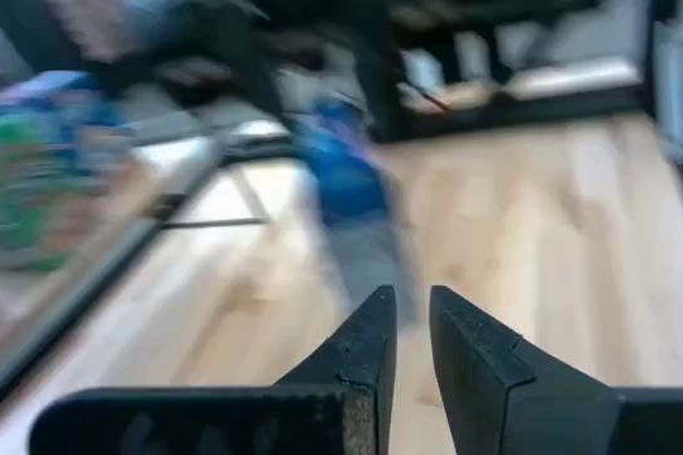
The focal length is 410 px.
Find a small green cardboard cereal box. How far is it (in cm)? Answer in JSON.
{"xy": [30, 212], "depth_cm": 34.7}
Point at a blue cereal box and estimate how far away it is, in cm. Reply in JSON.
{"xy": [58, 101], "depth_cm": 42.3}
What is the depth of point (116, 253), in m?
0.631
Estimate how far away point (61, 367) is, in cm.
49.3
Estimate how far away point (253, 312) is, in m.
0.471
